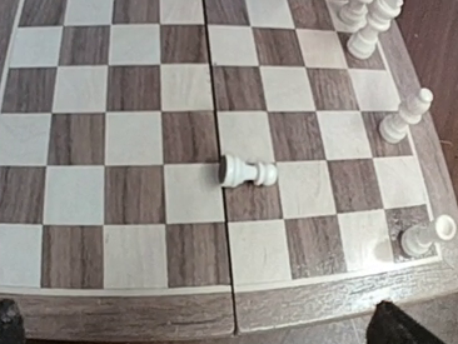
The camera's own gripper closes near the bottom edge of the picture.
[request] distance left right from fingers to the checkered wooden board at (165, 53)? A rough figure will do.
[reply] Left: 19 mm.
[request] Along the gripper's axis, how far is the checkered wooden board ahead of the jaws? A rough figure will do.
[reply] Roughly 173 mm.
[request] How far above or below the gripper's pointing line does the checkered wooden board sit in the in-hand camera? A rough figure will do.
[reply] Up: 18 mm.
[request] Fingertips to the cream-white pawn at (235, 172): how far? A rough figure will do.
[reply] Roughly 109 mm.
